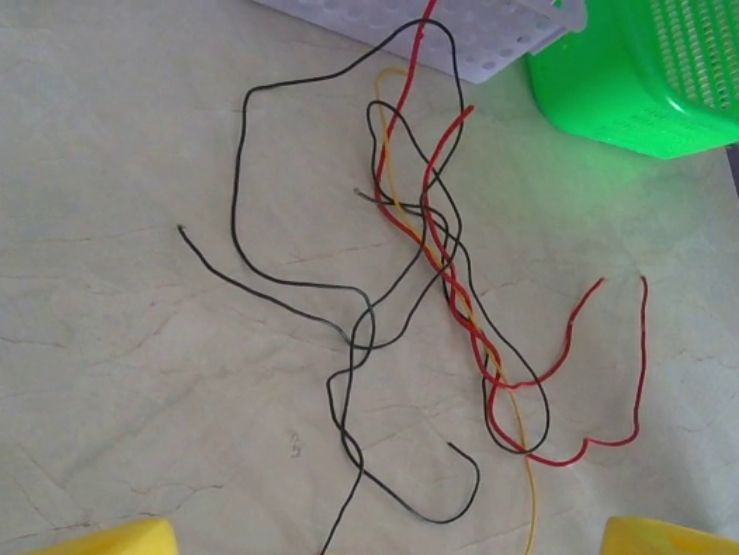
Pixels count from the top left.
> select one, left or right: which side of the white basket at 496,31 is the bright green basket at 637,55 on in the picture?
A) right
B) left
A)
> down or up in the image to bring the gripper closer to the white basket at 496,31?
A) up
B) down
A)
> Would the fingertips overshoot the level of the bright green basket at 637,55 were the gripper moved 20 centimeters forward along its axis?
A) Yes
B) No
B)
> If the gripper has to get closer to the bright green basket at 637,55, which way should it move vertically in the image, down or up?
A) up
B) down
A)
